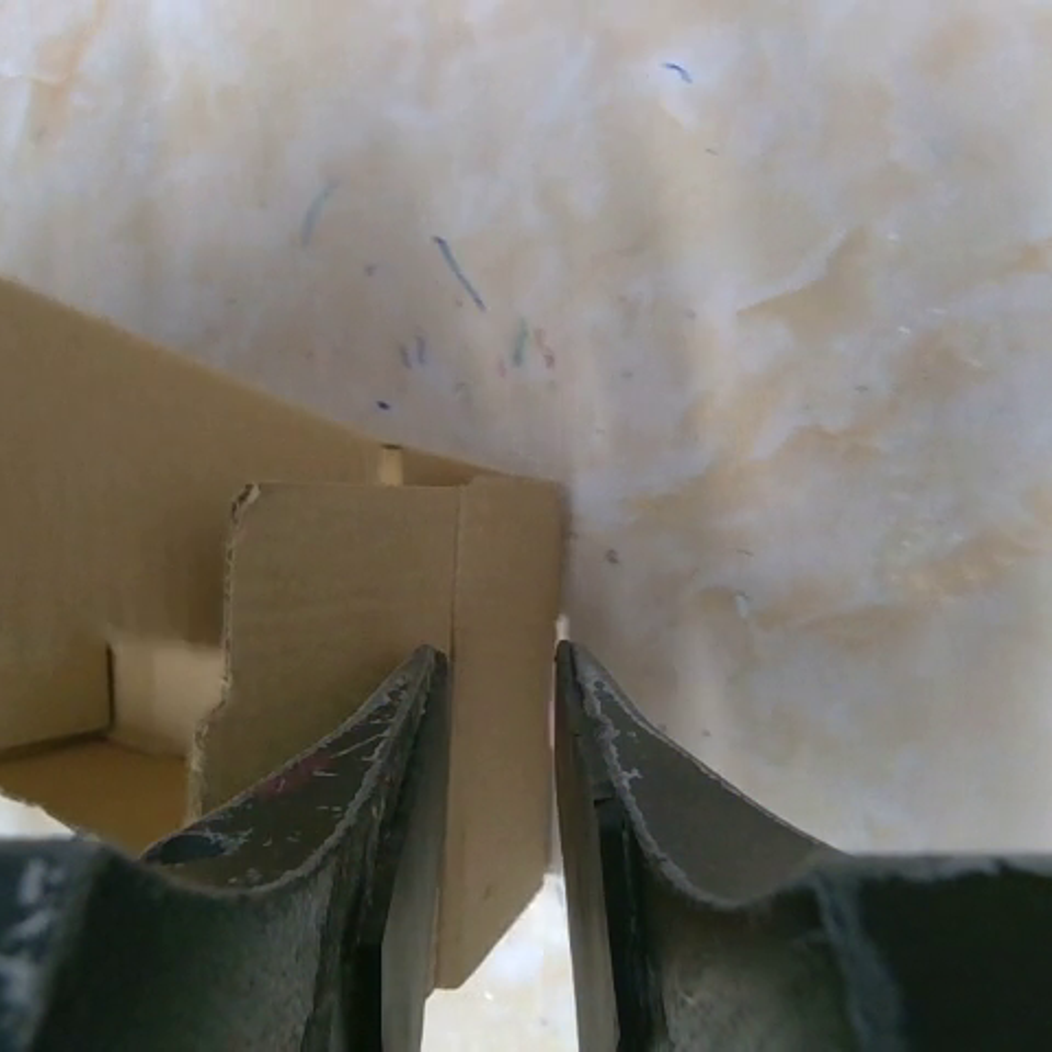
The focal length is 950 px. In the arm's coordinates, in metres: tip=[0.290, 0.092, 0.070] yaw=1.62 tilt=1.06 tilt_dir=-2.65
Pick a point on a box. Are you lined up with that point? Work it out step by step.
Box: at (283, 553)
Spot straight below the gripper: (672, 641)
Gap right in the image ≈ -0.015 m
Gap up in the image ≈ 0.017 m
Image right, in the arm's axes = (cos(yaw), sin(yaw)) = (cos(1.62), sin(1.62)) = (-0.049, 0.999)
Image up, in the arm's axes = (-sin(yaw), cos(yaw)) = (-0.999, -0.049)
Move = gap right * image right + gap up * image up = -0.015 * (-0.049, 0.999) + 0.017 * (-0.999, -0.049) = (-0.016, -0.016) m
Target = tip + move = (0.290, 0.092) + (-0.016, -0.016) = (0.274, 0.076) m
Length of the move = sqrt((-0.016)^2 + (-0.016)^2) = 0.023 m
Lined up (within 0.02 m)? 0.023 >= 0.02, so no
